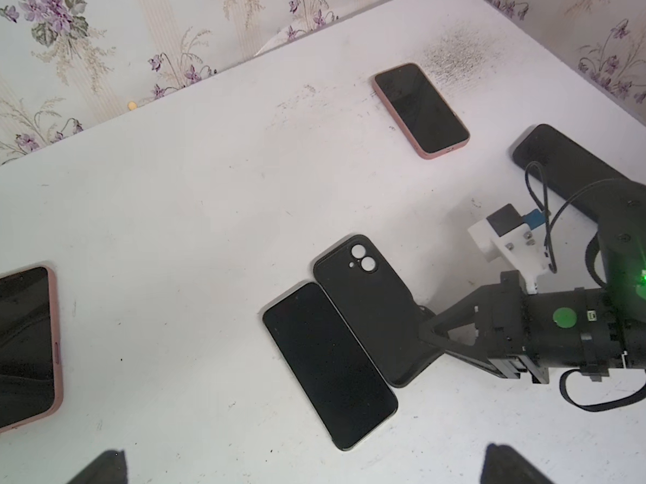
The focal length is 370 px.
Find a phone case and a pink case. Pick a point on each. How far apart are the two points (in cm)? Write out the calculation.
Phone case: at (381, 313), depth ~ 38.2 cm
Pink case: at (52, 279), depth ~ 39.5 cm
Offset across the image ~ 35.5 cm
Depth offset = 39.5 - 38.2 = 1.3 cm
Straight-line distance = sqrt(offset across the image**2 + depth offset**2) = sqrt(35.5**2 + 1.3**2) = 35.5 cm
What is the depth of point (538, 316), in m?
0.28
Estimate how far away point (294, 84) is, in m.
0.53
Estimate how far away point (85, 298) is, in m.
0.39
